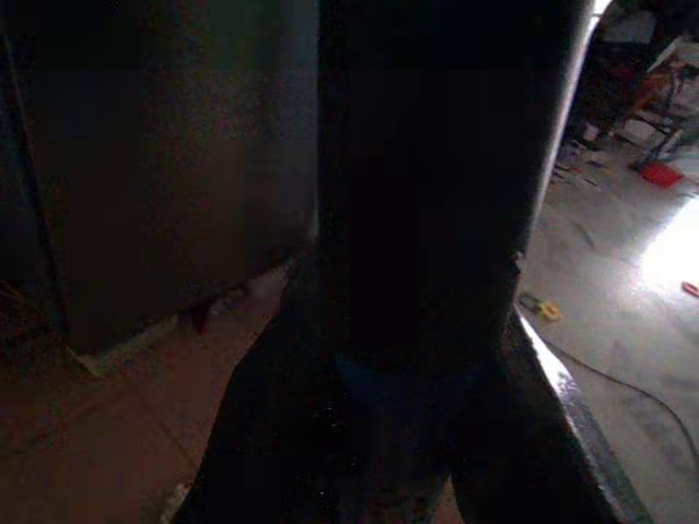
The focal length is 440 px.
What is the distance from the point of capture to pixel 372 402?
6.3cm

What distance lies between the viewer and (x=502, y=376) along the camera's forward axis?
2.50 inches

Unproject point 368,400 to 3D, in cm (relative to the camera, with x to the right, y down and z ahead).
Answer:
(0.3, 2.0, 6.3)

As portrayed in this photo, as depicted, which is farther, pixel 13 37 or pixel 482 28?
pixel 13 37

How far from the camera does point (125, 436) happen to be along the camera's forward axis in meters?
0.823

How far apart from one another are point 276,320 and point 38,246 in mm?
740

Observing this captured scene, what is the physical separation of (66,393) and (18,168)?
478mm

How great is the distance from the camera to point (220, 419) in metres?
0.062

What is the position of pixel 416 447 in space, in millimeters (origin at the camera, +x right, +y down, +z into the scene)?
(10, 29, 68)

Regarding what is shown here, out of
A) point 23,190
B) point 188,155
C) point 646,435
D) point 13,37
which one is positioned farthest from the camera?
point 646,435

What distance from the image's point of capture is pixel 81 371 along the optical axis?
2.906 feet

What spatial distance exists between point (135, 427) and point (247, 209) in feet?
1.560

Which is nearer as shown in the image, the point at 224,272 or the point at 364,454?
the point at 364,454

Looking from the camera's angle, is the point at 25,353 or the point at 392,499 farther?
the point at 25,353

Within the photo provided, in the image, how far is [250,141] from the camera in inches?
32.08

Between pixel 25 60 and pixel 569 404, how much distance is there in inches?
24.75

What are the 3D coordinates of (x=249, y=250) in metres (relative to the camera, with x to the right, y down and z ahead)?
(-0.229, -0.019, 1.014)

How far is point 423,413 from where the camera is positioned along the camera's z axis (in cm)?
6.4

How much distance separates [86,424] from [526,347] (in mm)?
962

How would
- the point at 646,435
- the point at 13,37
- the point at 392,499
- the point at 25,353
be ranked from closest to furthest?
the point at 392,499, the point at 13,37, the point at 25,353, the point at 646,435

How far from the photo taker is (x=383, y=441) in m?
0.067

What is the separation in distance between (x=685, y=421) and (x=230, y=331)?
1265 mm

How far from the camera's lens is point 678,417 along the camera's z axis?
123.5 cm
